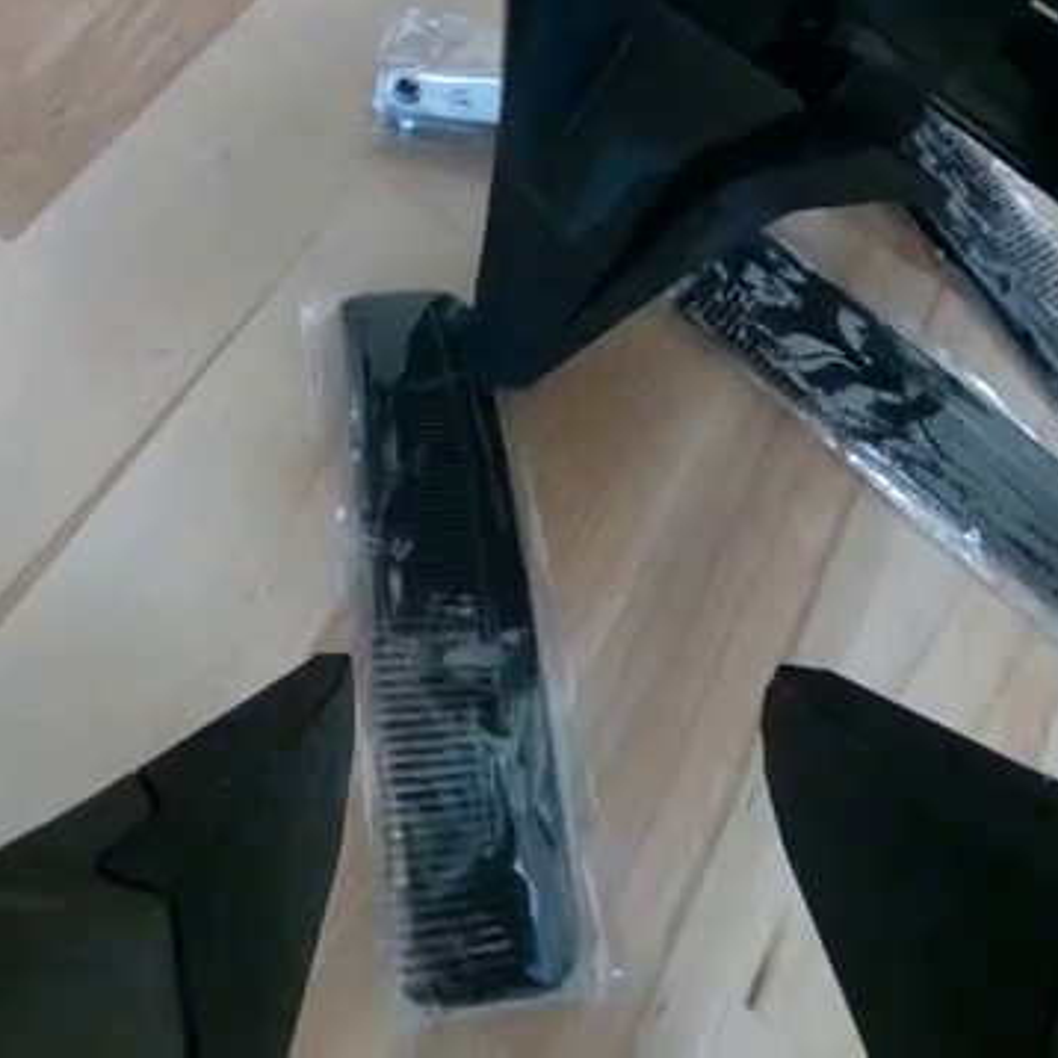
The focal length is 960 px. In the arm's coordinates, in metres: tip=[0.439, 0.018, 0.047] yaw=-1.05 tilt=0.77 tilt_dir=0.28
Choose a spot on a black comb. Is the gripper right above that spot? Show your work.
Black comb: pixel (471, 802)
Spot straight below the gripper: (453, 764)
Offset right in the image ~ 0.004 m
Offset up in the image ~ -0.006 m
Image right, in the arm's axes = (cos(yaw), sin(yaw)) = (cos(-1.05), sin(-1.05)) = (0.498, -0.867)
Image up, in the arm's axes = (-sin(yaw), cos(yaw)) = (0.867, 0.498)
Move = offset right * image right + offset up * image up = 0.004 * (0.498, -0.867) + (-0.006) * (0.867, 0.498) = (-0.003, -0.006) m
New position = tip + move = (0.439, 0.018) + (-0.003, -0.006) = (0.436, 0.012) m
Distance to move = sqrt((-0.003)**2 + (-0.006)**2) = 0.007 m
Lined up (within 0.02 m)? 0.007 < 0.02, so yes
